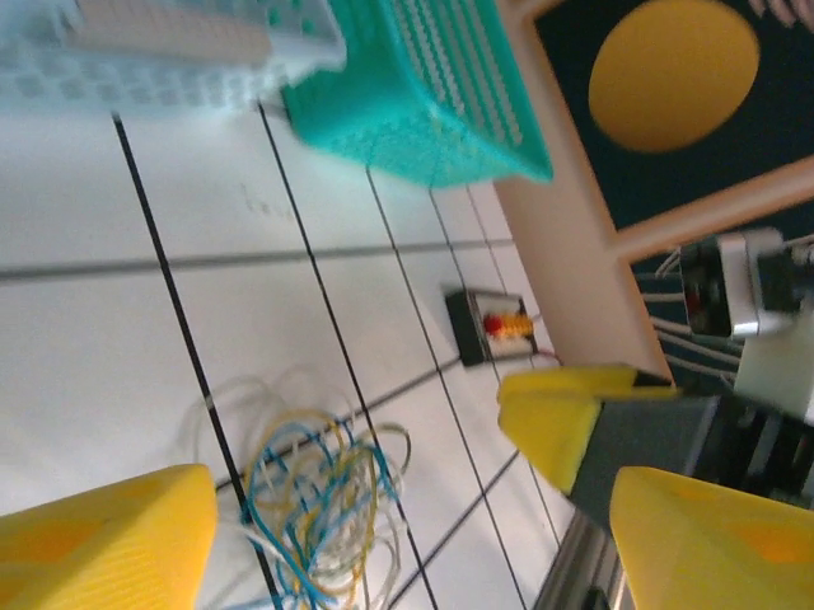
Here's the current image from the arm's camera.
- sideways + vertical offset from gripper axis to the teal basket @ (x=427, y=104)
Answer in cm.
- You'd move 0.9 centimeters right and 5.1 centimeters up.
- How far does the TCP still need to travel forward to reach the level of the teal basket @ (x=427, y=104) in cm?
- Estimated 21.1 centimeters.
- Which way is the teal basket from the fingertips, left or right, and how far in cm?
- Close to 0.9 centimeters right.
